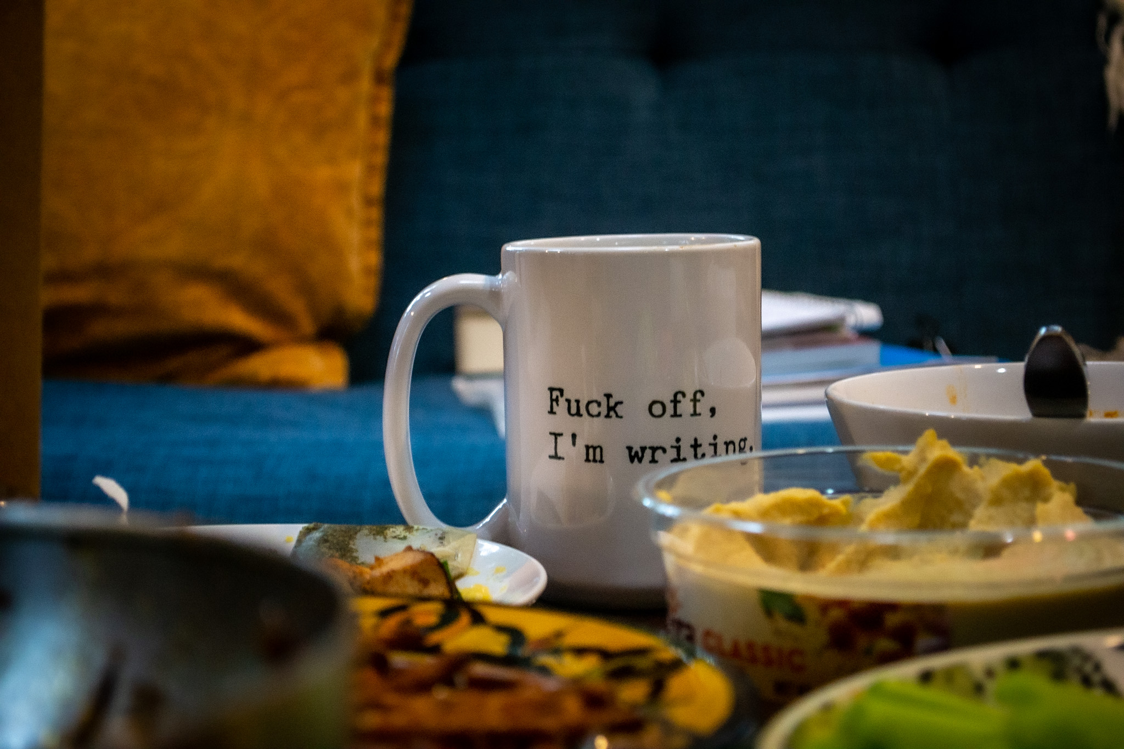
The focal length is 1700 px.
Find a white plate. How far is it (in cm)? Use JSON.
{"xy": [481, 577], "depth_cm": 54.9}
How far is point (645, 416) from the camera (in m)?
0.560
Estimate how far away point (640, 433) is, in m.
0.560
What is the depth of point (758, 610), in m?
0.450
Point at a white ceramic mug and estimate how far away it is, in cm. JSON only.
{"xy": [598, 392], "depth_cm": 56.2}
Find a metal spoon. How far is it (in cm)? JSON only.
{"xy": [1056, 376], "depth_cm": 56.3}
